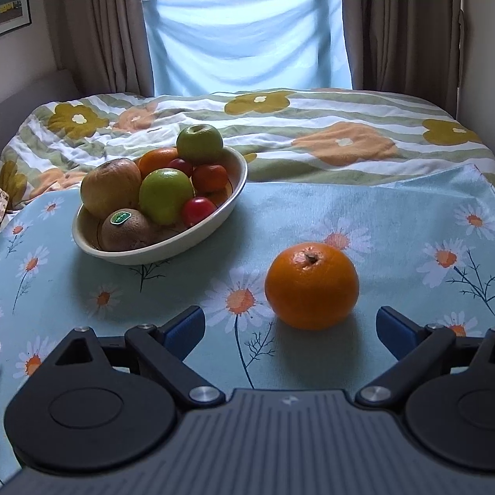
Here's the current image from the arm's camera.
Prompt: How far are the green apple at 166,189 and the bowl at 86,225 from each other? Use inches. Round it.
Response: A straight line from the green apple at 166,189 to the bowl at 86,225 would be 4 inches long.

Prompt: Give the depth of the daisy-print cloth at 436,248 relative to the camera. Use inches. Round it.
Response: The daisy-print cloth at 436,248 sits 9 inches from the camera.

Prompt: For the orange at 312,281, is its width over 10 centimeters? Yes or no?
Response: No

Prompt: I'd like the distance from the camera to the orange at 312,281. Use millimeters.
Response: From the viewpoint of this photo, the orange at 312,281 is 169 millimeters away.

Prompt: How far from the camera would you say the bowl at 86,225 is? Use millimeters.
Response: The bowl at 86,225 has a depth from the camera of 261 millimeters.

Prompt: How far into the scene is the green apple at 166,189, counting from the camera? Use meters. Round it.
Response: The range from the camera to the green apple at 166,189 is 0.25 meters.

